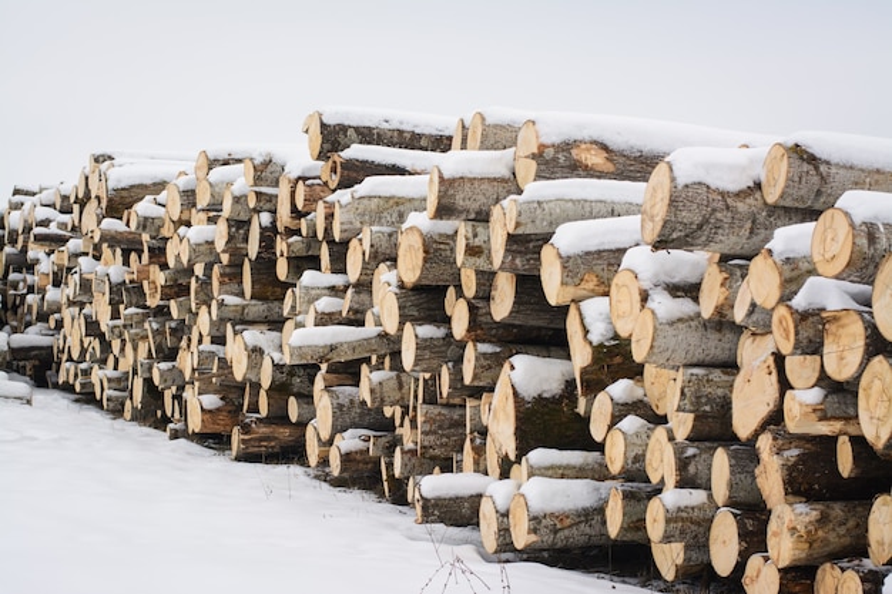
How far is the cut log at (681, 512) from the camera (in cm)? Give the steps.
Opposite edges: (645, 511), (716, 511)
Actual size ~ 36.6 cm
Size in pixels = 716 - 645 = 71 px
Focal length ~ 1020 px
Distance from the camera = focal length * actual size / size in pixels = 1020 * 36.6 / 71 = 525.8 cm
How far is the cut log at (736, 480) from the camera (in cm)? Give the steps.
Opposite edges: (736, 444), (736, 508)
Actual size ~ 32.2 cm
Size in pixels = 508 - 444 = 64 px
Distance from the camera = focal length * actual size / size in pixels = 1020 * 32.2 / 64 = 513.2 cm
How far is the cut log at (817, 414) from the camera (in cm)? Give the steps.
Opposite edges: (783, 411), (857, 411)
Actual size ~ 33.0 cm
Size in pixels = 857 - 783 = 74 px
Distance from the camera = focal length * actual size / size in pixels = 1020 * 33.0 / 74 = 454.9 cm
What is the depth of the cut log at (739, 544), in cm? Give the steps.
Opposite edges: (729, 507), (729, 577)
Actual size ~ 34.5 cm
Size in pixels = 577 - 507 = 70 px
Distance from the camera = focal length * actual size / size in pixels = 1020 * 34.5 / 70 = 502.7 cm
